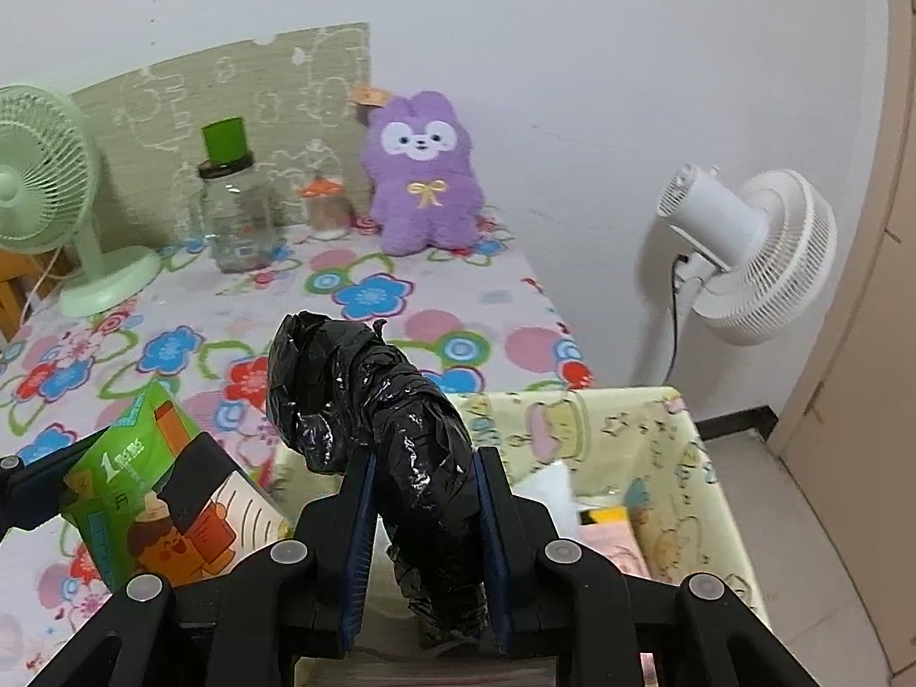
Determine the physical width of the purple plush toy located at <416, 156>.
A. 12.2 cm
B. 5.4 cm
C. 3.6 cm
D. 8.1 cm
A. 12.2 cm
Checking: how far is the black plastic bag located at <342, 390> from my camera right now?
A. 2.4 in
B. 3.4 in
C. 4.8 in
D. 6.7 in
C. 4.8 in
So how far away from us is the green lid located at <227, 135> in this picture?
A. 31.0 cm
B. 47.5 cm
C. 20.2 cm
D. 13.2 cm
B. 47.5 cm
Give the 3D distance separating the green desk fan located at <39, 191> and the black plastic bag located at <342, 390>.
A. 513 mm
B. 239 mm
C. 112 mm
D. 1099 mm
A. 513 mm
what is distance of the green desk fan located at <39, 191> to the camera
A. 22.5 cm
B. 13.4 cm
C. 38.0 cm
C. 38.0 cm
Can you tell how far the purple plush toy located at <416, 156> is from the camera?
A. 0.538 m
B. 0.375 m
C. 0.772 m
A. 0.538 m
